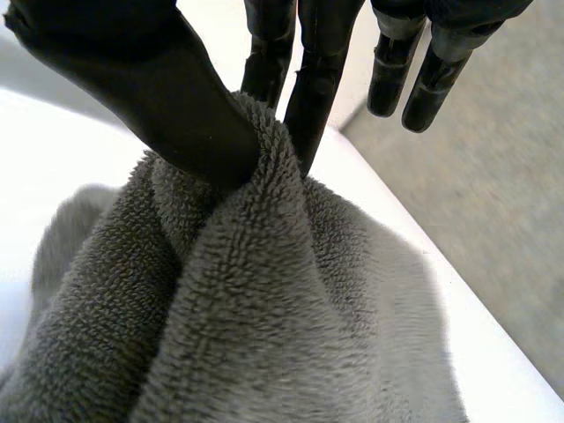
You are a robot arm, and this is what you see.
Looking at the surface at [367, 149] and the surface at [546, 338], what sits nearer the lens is the surface at [546, 338].
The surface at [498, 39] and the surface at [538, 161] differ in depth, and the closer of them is the surface at [538, 161].
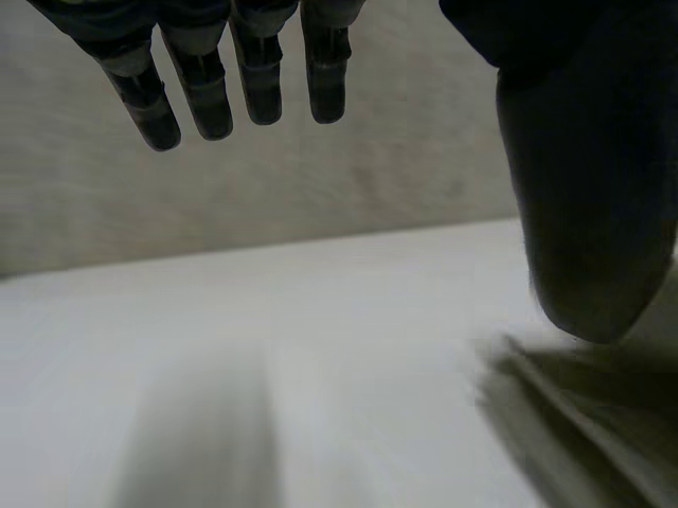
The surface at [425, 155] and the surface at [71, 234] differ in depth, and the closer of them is the surface at [71, 234].
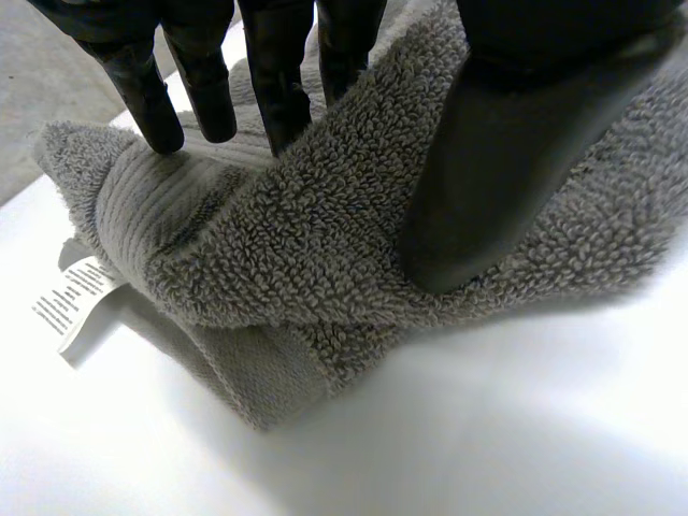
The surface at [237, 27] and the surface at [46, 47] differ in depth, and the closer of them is the surface at [46, 47].
